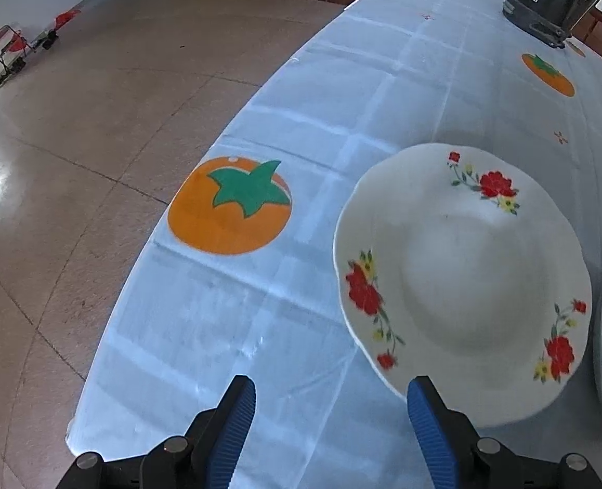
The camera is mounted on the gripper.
Operator: How far from the camera would you say the table near (274, 305) is? Report lengths in inches.
Robot: The photo places the table near (274, 305) at a depth of 7.3 in.
Operator: Report the depth value at the surface at (565, 328). Report lengths in inches.
Robot: Relative to the camera, the surface at (565, 328) sits at a depth of 5.7 in.
Operator: Depth estimate for the surface at (397, 223), please. Report lengths in inches.
Robot: The estimated depth of the surface at (397, 223) from the camera is 7.5 in.
Operator: What distance is the surface at (154, 445) from the camera at? Report lengths in inches.
Robot: Measured from the camera, the surface at (154, 445) is 6.0 in away.
Operator: Camera-to-surface at (155, 178) range? Report lengths in inches.
Robot: Relative to the camera, the surface at (155, 178) sits at a depth of 49.8 in.
Operator: Relative to the camera, is the surface at (275, 380) farther off than the surface at (76, 312)?
Robot: No.
Operator: Using depth, how far is the table near (274, 305) from the surface at (275, 380)? Report lengths in inches.
Robot: Taking depth into account, the table near (274, 305) and the surface at (275, 380) are 1.7 in apart.
